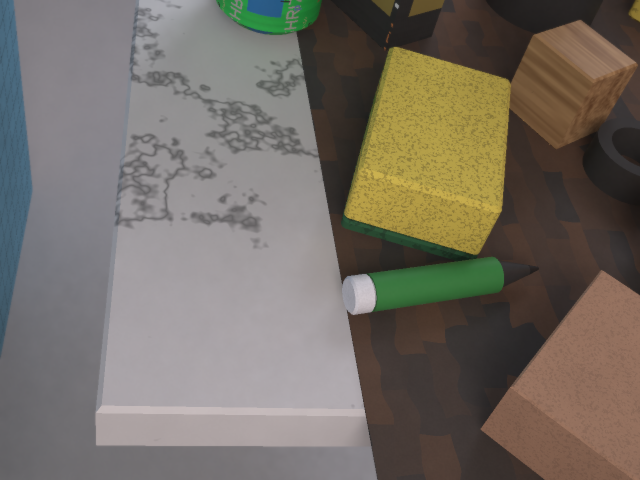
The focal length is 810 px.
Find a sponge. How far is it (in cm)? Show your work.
Pixel: (431, 157)
Endpoints: (364, 135), (503, 176)
Span in the image = sqrt((503 - 364)^2 + (176 - 135)^2) = 145 px
Actual span: about 6.4 cm
Depth = focal length * actual span / span in the image = 810 * 6.4 / 145 = 35.8 cm
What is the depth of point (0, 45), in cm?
117.2
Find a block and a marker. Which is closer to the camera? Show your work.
Block: pixel (569, 82), depth: about 41.5 cm
Marker: pixel (429, 284), depth: about 33.8 cm
Comparison: 33.8 < 41.5
Closer to the camera: marker
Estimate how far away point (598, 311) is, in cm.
32.1
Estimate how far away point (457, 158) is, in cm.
35.9
